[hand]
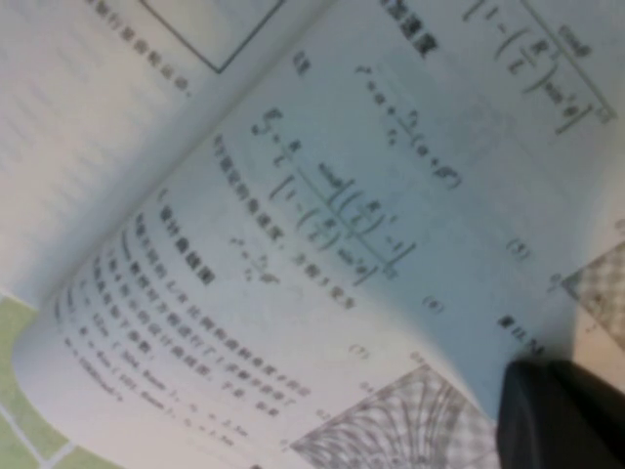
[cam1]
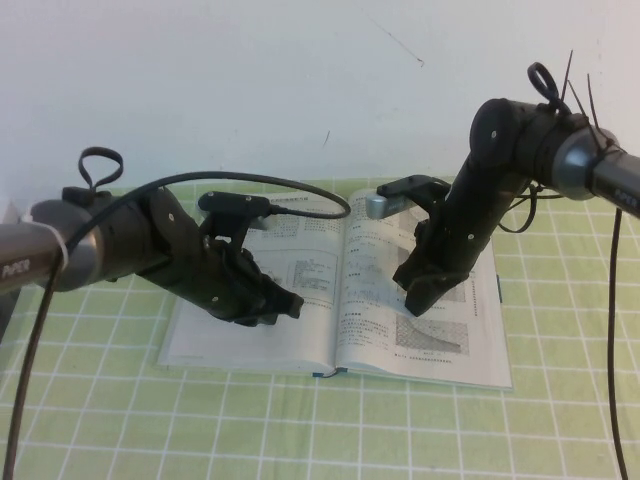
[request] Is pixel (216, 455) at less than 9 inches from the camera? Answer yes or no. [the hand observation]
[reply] yes
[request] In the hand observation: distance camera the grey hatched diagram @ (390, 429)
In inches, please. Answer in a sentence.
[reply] The grey hatched diagram @ (390, 429) is at a depth of 4.9 inches.
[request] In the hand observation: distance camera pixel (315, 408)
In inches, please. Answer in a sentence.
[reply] Looking through the camera, pixel (315, 408) is about 4.9 inches away.
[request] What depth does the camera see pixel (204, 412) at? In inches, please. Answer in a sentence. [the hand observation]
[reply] Seen from the camera, pixel (204, 412) lies at a depth of 5.1 inches.
